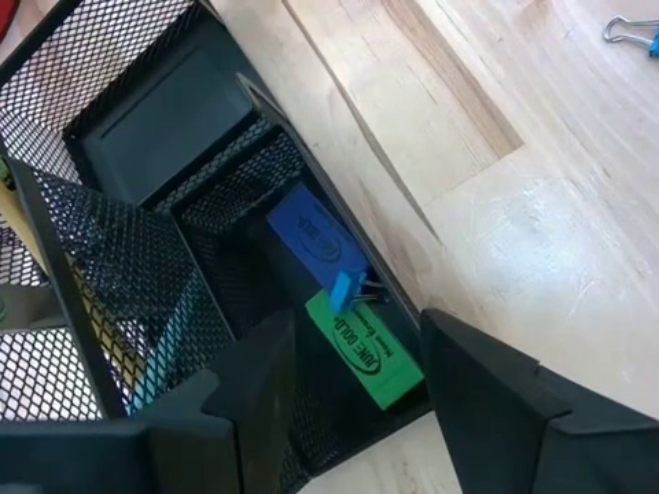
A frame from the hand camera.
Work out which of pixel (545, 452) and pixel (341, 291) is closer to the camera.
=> pixel (545, 452)
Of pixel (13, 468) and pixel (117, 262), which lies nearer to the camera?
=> pixel (13, 468)
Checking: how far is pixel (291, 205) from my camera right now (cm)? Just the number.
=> 17.8
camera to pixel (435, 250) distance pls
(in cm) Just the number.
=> 17.5
